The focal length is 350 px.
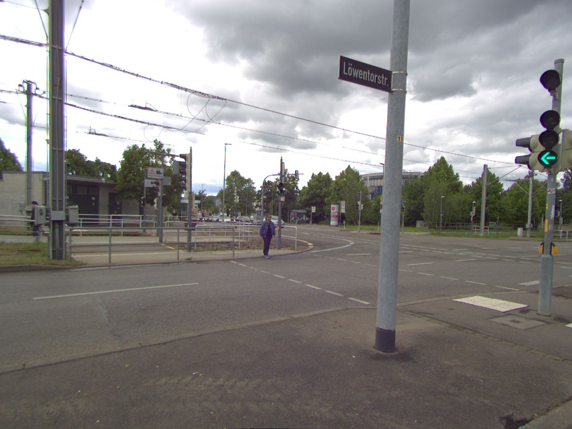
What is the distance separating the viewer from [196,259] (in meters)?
10.8

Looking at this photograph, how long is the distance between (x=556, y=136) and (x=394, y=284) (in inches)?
154

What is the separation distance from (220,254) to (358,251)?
628cm

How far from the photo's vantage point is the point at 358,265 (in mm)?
10938

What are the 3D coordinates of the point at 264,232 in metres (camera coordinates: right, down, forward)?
(-0.79, 0.63, 12.86)

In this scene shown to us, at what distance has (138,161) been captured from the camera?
28847 millimetres

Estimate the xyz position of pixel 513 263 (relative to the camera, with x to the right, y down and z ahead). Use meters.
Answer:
(7.82, 1.62, 12.51)

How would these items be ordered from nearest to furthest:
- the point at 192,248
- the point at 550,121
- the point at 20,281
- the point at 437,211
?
the point at 550,121
the point at 20,281
the point at 192,248
the point at 437,211

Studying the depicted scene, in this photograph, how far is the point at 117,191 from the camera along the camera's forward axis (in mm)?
30339

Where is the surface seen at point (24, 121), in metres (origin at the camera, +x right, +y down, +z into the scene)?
(-15.21, -5.19, 19.83)

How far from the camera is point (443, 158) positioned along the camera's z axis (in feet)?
219

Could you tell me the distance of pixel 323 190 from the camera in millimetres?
79216

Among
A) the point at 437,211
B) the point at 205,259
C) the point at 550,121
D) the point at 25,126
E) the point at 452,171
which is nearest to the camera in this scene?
the point at 550,121

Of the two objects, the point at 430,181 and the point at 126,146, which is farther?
the point at 430,181

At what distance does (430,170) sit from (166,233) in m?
57.6

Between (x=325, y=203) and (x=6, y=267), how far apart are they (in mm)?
72016

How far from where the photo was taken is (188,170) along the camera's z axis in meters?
13.5

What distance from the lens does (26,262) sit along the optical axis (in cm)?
831

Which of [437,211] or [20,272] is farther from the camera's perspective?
[437,211]

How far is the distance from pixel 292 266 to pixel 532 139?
6.17 m

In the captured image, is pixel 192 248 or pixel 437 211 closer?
pixel 192 248

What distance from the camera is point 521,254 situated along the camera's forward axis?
15908 mm

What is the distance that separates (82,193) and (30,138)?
8.64 metres
